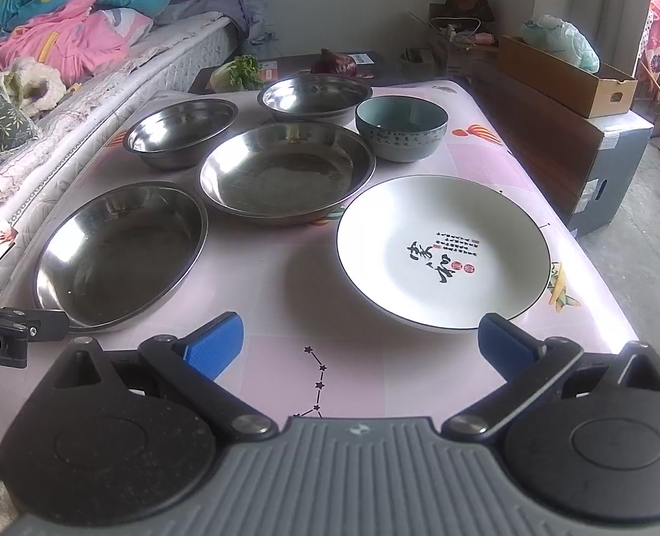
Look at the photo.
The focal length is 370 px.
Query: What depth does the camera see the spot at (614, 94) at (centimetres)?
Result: About 71.7 cm.
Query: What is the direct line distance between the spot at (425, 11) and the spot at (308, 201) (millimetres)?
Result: I'd say 1867 mm.
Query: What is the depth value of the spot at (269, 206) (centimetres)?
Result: Depth: 38.7 cm.
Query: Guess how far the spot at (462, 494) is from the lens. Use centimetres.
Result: It's about 4.3 cm away.
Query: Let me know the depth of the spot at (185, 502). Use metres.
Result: Approximately 0.041 m.
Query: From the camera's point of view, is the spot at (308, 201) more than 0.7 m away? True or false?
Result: False.
